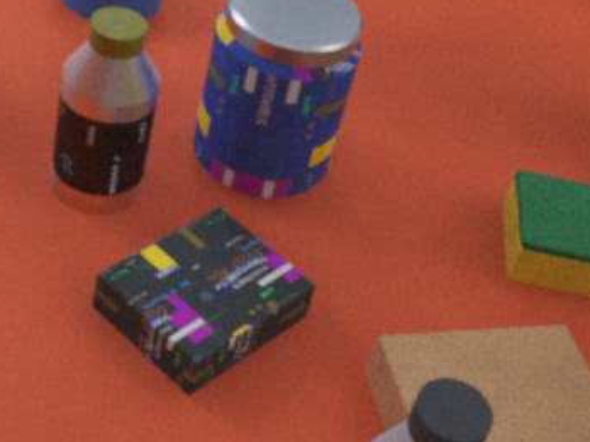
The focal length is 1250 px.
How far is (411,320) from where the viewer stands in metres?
0.712

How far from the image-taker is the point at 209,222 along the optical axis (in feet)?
2.288

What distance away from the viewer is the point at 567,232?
745 millimetres

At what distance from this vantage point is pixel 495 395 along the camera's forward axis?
0.643 meters

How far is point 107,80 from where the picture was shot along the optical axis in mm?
665
